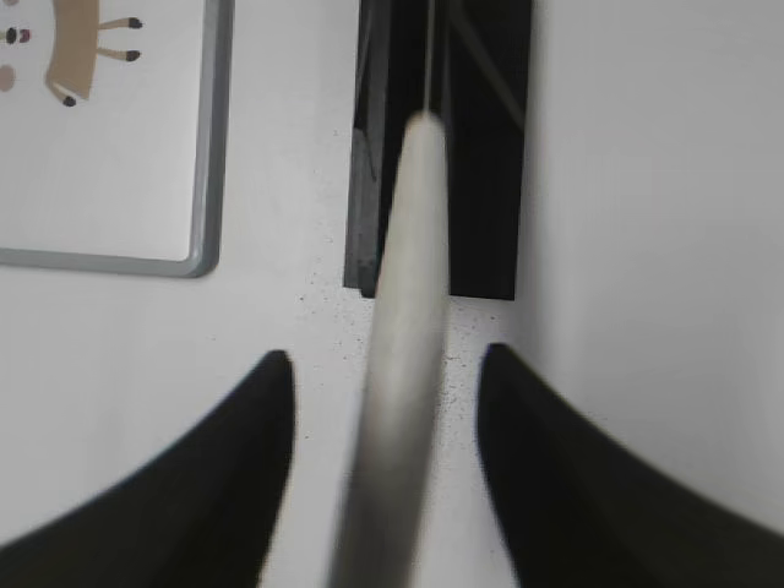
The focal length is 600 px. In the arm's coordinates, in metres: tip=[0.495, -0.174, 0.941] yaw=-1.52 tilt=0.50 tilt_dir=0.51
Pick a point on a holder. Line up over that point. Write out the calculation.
Holder: pixel (484, 147)
Going straight down, the gripper lands at: (463, 333)
Gap right in the picture ≈ 0.010 m
Gap up in the picture ≈ 0.083 m
Picture right, in the arm's axes = (cos(yaw), sin(yaw)) = (cos(-1.52), sin(-1.52)) = (0.051, -0.999)
Picture up, in the arm's axes = (-sin(yaw), cos(yaw)) = (0.999, 0.051)
Move = gap right × picture right + gap up × picture up = 0.010 × (0.051, -0.999) + 0.083 × (0.999, 0.051) = (0.083, -0.006) m
Goal = tip + move = (0.495, -0.174) + (0.083, -0.006) = (0.578, -0.180) m
Distance to move = √(0.083² + (-0.006)²) = 0.083 m
Lined up before the move (within 0.02 m)? 0.083 ≥ 0.02, so no
